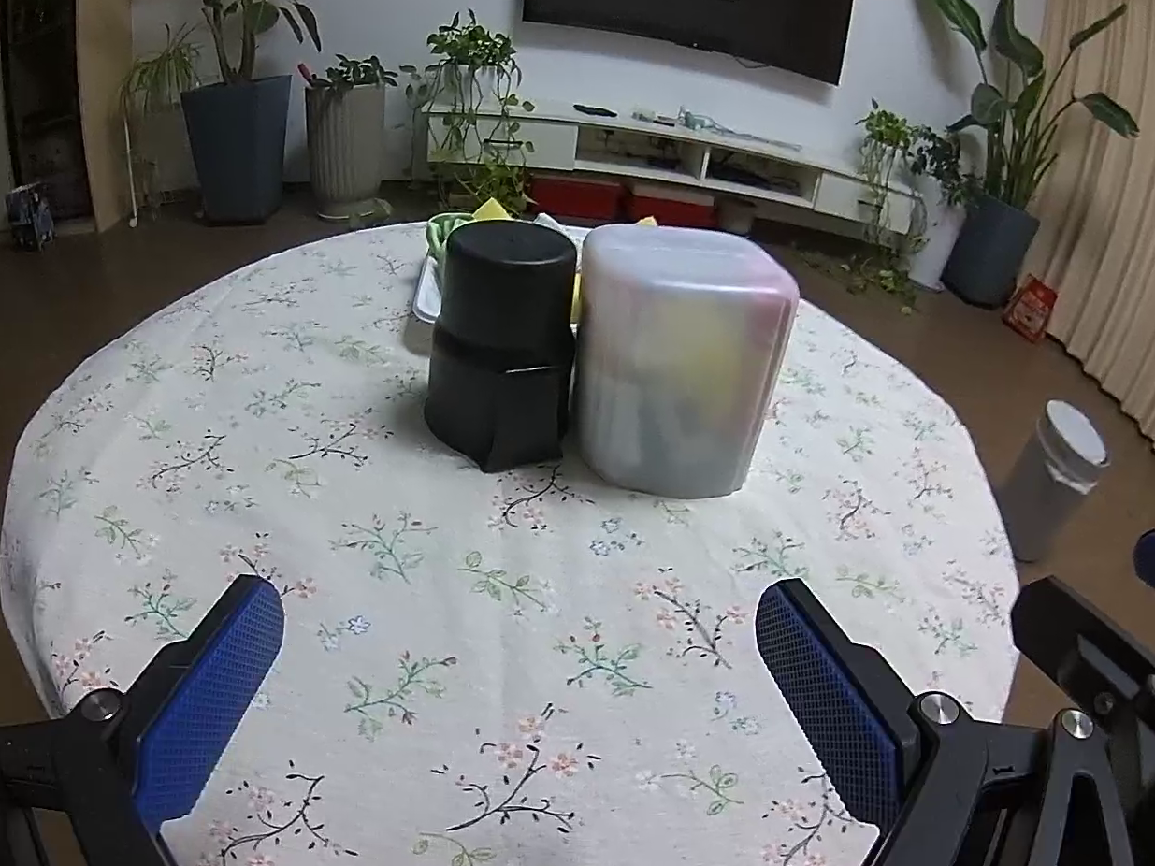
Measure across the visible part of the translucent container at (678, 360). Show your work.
True size ≈ 10.3 cm
Edge pixels: (578, 355), (779, 371)
Size in pixels = √((779 - 578)² + (371 - 355)²) = 202 px
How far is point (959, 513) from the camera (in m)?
0.311
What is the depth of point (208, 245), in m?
1.740
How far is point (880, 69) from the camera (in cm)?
178.7
